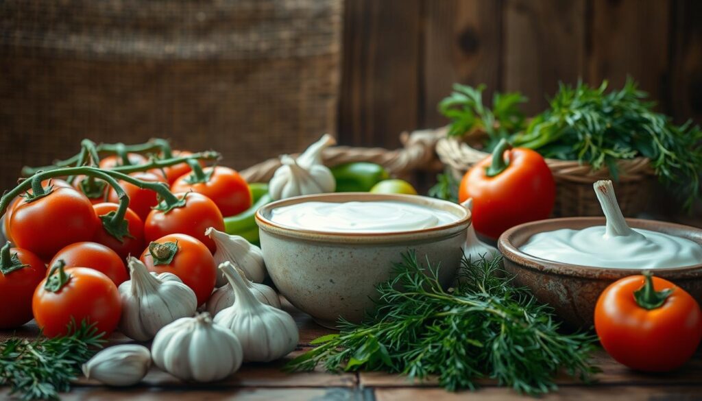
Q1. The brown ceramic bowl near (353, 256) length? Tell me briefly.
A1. close to 0.14 m

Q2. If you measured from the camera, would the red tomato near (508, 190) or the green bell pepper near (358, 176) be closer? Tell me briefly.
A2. Should be the red tomato.

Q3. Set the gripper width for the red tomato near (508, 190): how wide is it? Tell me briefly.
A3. Somewhere near 0.07 m.

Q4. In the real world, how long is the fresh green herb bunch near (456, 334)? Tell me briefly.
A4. Estimated 0.20 m.

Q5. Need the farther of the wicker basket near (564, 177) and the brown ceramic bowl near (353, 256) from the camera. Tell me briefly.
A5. My answer is the wicker basket.

